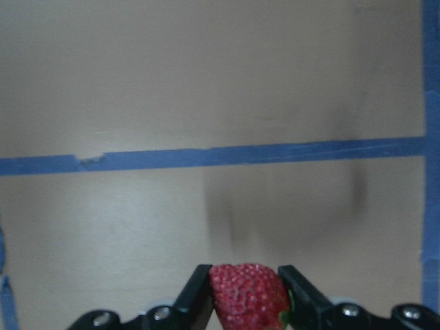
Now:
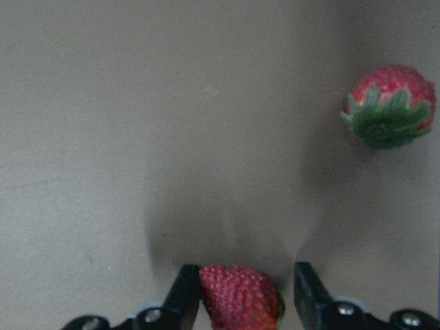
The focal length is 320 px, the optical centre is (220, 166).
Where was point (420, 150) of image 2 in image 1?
out of view
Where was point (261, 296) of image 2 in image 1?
moved
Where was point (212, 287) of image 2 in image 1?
moved
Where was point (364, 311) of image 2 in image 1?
on the gripper
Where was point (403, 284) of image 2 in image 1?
out of view
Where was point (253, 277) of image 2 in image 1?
moved
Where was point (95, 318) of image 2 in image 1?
on the gripper
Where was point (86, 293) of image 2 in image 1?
out of view
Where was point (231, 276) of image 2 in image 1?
moved
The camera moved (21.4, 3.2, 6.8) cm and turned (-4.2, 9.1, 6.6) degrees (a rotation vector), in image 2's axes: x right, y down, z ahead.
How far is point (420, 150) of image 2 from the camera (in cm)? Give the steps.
Match in image 1: out of view, so can't triangulate
Depth by eye ~ 15.0 cm
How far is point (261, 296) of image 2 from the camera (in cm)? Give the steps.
Match in image 1: it moved, so can't triangulate
Depth by eye ~ 13.4 cm
